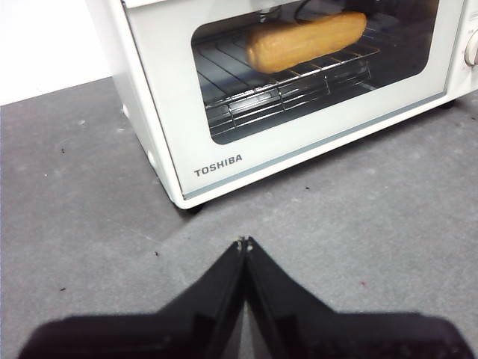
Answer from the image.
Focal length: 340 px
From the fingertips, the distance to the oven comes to 14 centimeters.
